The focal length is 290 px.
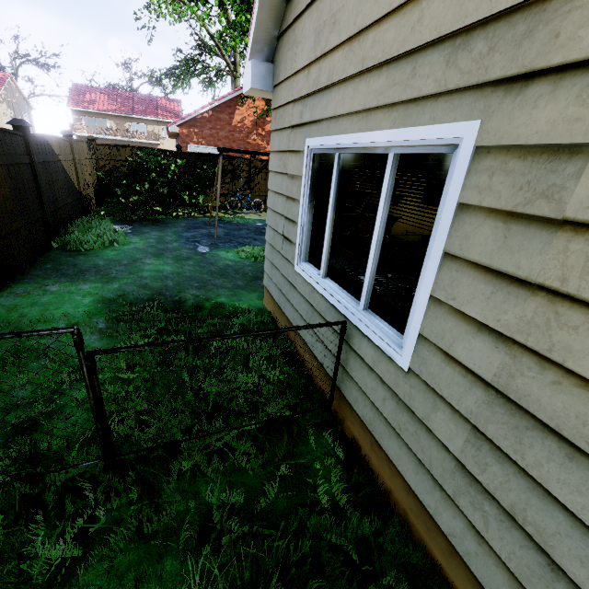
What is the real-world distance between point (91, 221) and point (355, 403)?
31.1 ft

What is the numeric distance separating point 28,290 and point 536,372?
6099mm

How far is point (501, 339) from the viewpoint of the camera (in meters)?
1.32

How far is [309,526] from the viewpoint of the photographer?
194 cm

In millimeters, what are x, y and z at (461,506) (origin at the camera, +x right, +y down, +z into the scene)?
(888, 1128, 1565)

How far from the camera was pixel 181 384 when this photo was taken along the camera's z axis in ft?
10.1

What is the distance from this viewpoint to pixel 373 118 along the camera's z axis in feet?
6.64

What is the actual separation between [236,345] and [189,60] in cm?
4747

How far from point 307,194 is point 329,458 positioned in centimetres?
252

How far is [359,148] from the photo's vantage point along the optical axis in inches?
87.8

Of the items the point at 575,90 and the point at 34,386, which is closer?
the point at 575,90

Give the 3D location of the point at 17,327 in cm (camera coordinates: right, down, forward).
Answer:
(-340, 40, 361)

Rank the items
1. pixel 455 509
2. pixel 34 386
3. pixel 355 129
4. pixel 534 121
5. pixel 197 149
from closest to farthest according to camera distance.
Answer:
pixel 534 121, pixel 455 509, pixel 355 129, pixel 34 386, pixel 197 149

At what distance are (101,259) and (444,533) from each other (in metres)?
6.84

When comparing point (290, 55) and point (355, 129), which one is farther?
point (290, 55)

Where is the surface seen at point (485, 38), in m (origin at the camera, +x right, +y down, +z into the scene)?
(0.83, -1.12, 1.29)

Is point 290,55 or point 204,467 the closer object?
point 204,467

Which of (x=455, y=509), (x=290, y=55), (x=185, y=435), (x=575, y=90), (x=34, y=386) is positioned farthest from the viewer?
(x=290, y=55)

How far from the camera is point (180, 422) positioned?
2.62 metres

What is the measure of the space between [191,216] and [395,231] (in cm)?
837

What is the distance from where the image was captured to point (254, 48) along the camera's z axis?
3664mm

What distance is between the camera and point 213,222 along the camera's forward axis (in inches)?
420

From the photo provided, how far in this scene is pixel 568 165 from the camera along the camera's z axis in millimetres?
1052
